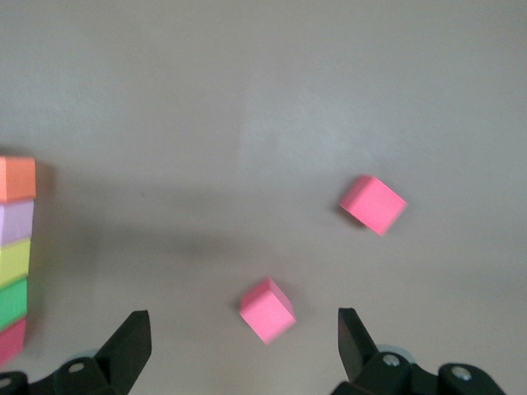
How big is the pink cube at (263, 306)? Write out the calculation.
True span ≈ 8.3 cm
Edges: (250, 290), (284, 331)
Span in pixels = √((284 − 250)² + (331 − 290)²) = 53 px
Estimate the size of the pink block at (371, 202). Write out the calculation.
True span ≈ 7.8 cm
Edges: (352, 187), (394, 220)
Span in pixels = √((394 − 352)² + (220 − 187)²) = 53 px
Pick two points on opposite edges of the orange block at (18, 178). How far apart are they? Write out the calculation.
True span ≈ 6.1 cm
Edges: (18, 157), (18, 199)
Span in pixels = 199 − 157 = 42 px
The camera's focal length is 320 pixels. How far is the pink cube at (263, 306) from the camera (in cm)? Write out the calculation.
Depth = focal length × true span ÷ span in pixels = 320 × 8.3 ÷ 53 = 50.1 cm
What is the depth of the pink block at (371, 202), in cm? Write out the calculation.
Depth = focal length × true span ÷ span in pixels = 320 × 7.8 ÷ 53 = 47.1 cm
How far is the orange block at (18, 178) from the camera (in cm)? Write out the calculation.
Depth = focal length × true span ÷ span in pixels = 320 × 6.1 ÷ 42 = 46.5 cm
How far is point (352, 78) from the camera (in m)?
0.49
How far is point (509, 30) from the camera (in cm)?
48.3
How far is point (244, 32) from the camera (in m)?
0.48
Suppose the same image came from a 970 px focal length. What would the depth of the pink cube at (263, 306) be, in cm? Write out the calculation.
Depth = focal length × true span ÷ span in pixels = 970 × 8.3 ÷ 53 = 151.9 cm
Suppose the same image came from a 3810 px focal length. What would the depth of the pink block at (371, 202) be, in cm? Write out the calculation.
Depth = focal length × true span ÷ span in pixels = 3810 × 7.8 ÷ 53 = 560.7 cm
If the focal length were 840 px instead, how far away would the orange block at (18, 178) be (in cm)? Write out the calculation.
Depth = focal length × true span ÷ span in pixels = 840 × 6.1 ÷ 42 = 122.0 cm
